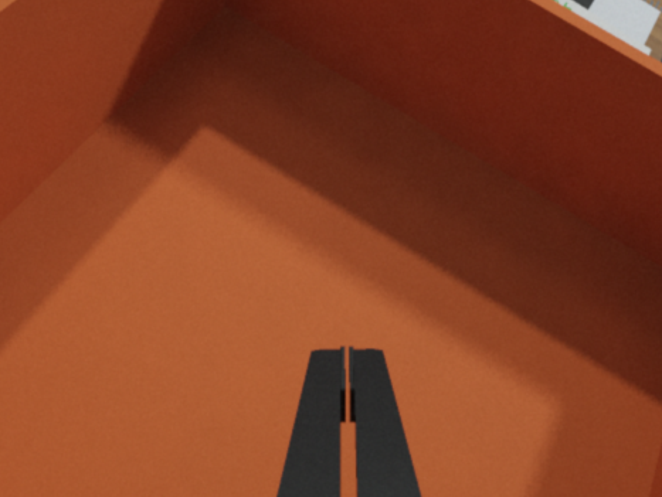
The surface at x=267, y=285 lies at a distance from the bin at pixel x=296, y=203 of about 0.038 m.
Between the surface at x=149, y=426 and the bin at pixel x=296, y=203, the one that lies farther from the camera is the bin at pixel x=296, y=203.
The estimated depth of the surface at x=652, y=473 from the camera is 0.238 m.
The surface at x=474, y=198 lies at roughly 0.274 m from the camera.
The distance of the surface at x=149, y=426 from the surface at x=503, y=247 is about 0.156 m.
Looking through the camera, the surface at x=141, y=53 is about 0.244 m away.
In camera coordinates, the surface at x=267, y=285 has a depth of 0.236 m.
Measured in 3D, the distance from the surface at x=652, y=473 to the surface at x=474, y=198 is 0.126 m.
